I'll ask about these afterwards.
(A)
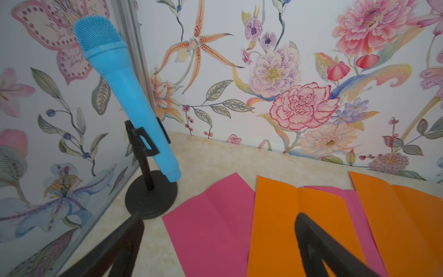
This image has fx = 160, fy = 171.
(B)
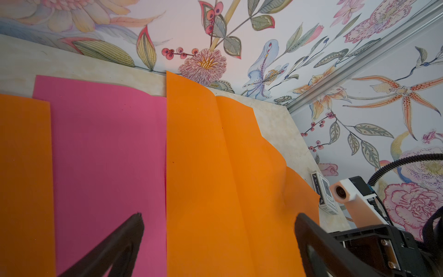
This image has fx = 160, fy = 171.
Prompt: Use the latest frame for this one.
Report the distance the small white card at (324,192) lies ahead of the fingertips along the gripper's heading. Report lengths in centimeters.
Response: 23.0cm

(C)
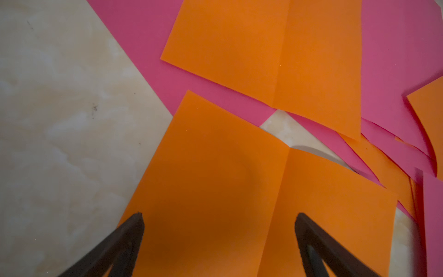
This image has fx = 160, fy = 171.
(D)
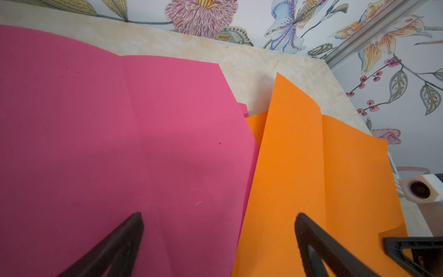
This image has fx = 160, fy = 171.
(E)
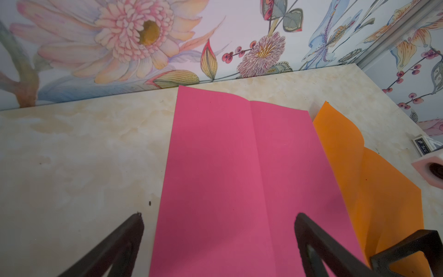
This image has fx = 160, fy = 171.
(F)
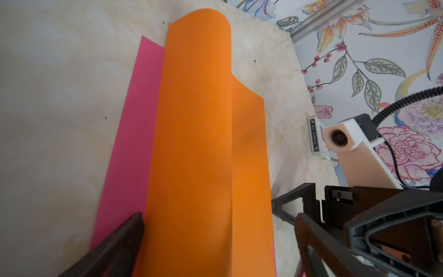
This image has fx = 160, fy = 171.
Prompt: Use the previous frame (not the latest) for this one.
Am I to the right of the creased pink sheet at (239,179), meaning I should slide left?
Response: no

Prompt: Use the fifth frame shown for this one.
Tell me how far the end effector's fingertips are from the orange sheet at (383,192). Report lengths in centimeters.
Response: 27.8cm

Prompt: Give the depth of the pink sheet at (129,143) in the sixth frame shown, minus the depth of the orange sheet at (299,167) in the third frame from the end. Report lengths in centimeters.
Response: -5.8cm

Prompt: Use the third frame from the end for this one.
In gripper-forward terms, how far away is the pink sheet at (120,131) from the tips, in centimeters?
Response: 3.8cm

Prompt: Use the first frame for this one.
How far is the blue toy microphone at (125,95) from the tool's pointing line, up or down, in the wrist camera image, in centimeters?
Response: up: 3.8cm

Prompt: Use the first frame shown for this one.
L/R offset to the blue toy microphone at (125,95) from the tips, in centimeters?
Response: left: 12.6cm

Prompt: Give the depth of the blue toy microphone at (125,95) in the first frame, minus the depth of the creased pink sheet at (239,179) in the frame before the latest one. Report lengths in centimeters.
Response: 4.0cm

